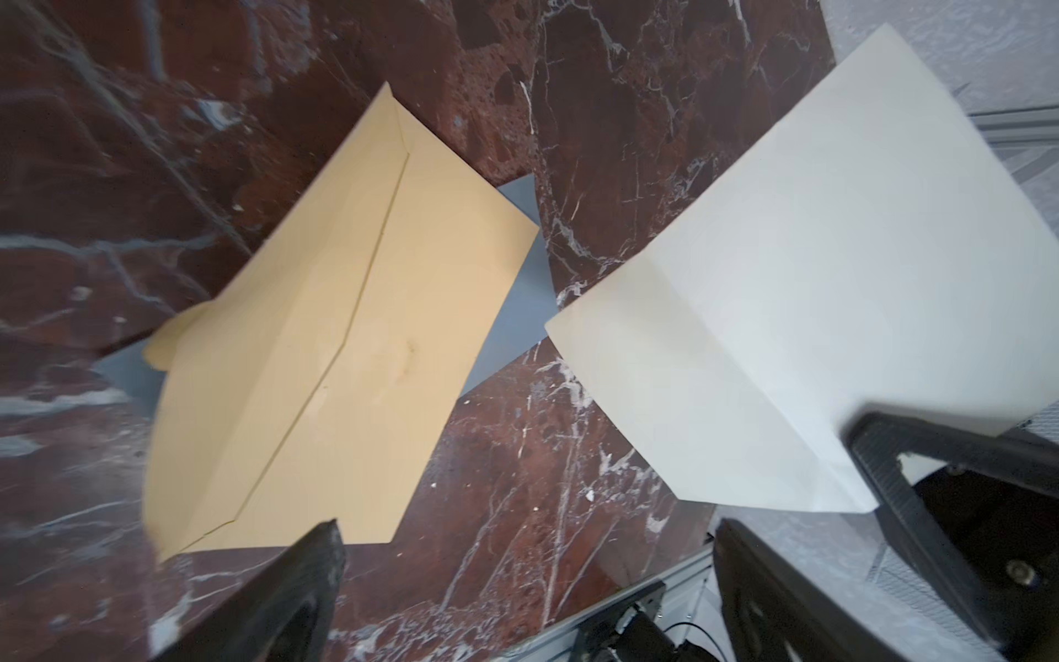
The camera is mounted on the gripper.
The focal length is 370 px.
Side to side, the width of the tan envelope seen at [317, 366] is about 14 centimetres.
